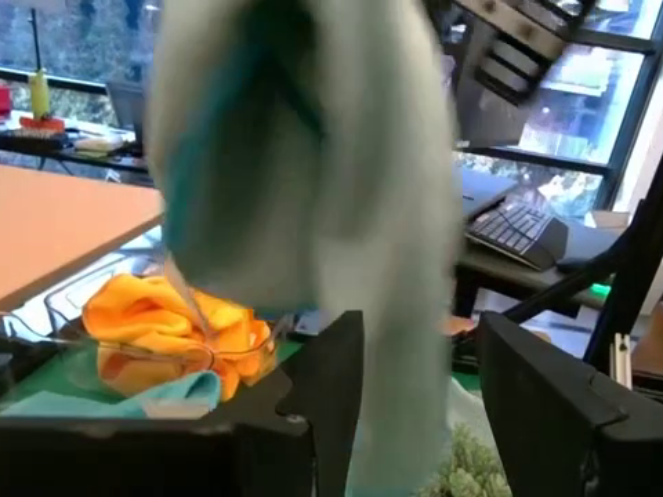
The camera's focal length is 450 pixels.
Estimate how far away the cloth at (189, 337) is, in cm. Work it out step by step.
Actual size ≈ 20.9 cm
Opposite edges: (89, 333), (273, 341)
Size in pixels = √((273 - 89)² + (341 - 333)²) = 184 px
Distance = focal length · actual size / size in pixels = 450 · 20.9 / 184 = 51.1 cm
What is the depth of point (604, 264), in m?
0.581
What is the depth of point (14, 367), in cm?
50.6
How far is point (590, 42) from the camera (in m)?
2.961
